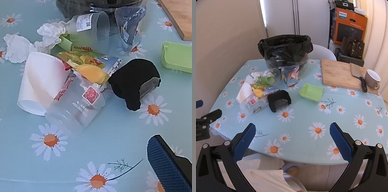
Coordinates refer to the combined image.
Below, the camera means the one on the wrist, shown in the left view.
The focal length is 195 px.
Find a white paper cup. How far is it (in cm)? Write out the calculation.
Location: (38, 79)
Edge pixels: (30, 113), (51, 56)
Size in the image = √((51 - 30)² + (113 - 56)²) = 61 px
Physical size ≈ 10.1 cm
Depth = focal length · physical size / size in the image = 195 · 10.1 / 61 = 32.3 cm
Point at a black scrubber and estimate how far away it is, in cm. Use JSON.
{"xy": [134, 79], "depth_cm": 29.8}
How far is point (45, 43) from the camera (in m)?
0.365
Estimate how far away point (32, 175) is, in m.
0.267
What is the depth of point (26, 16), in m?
0.509
